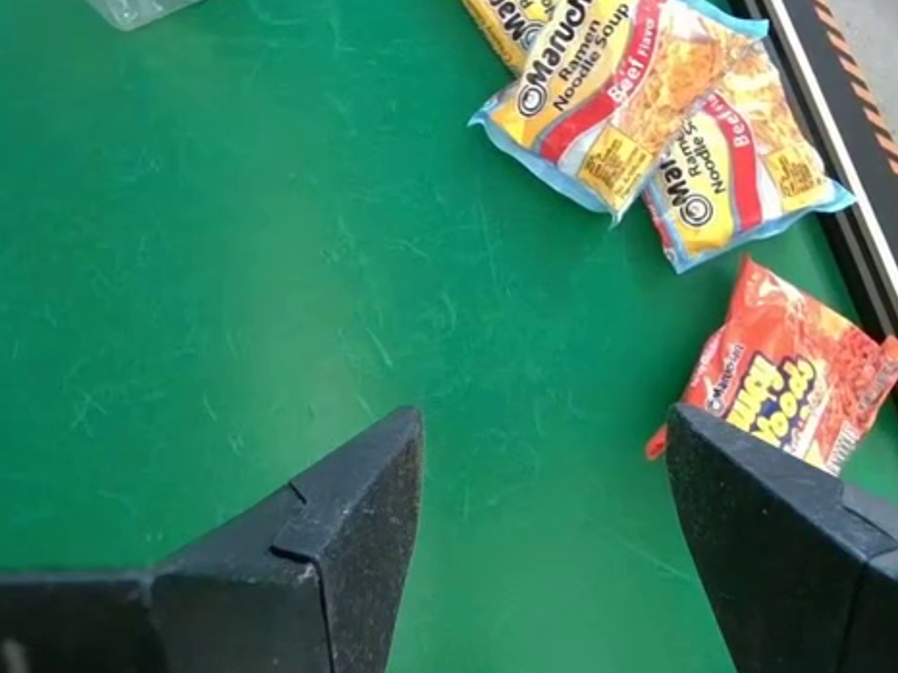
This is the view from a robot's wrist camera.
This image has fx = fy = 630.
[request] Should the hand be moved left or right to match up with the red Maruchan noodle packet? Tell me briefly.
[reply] Should be right.
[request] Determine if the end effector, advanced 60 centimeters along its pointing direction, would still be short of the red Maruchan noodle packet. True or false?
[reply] False
